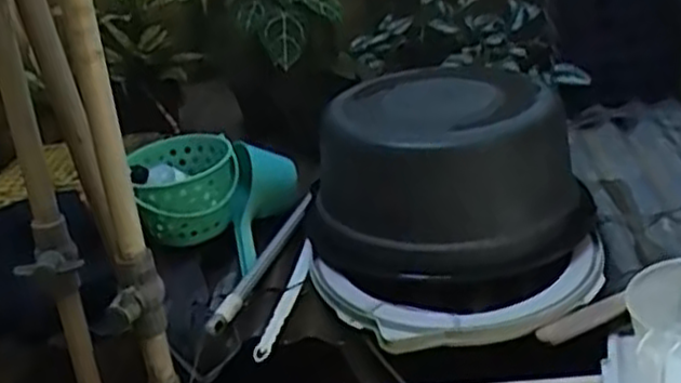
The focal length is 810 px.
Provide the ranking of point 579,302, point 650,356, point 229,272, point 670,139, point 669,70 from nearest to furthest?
point 650,356, point 579,302, point 229,272, point 670,139, point 669,70

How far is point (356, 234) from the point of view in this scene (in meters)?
1.170

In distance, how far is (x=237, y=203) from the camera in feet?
4.239

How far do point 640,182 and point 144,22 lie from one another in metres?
0.958

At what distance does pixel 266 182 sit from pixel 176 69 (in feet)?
1.323

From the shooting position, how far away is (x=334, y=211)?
3.946ft

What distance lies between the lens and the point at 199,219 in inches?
50.22

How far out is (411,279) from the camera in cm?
111.8

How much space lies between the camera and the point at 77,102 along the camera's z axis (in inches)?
35.33

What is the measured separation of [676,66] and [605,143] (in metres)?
0.283

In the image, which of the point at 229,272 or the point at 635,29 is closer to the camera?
the point at 229,272

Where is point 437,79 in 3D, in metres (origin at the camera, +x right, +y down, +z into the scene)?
(0.150, -0.174, 1.259)

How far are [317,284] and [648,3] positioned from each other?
33.91 inches

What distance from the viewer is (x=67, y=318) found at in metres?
1.091

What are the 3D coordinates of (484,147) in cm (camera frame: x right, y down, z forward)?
(19.1, -5.8, 107.5)

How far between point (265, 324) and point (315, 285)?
106mm

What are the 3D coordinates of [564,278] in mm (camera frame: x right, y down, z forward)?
(300, 116, 1091)

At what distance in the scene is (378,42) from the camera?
1.799m

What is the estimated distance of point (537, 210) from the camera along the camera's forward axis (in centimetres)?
108.8

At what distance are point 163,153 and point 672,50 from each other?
0.990 m

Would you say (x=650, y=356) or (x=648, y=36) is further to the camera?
(x=648, y=36)

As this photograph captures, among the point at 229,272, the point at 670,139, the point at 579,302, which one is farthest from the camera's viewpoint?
the point at 670,139

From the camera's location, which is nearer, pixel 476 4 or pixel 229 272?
pixel 229 272
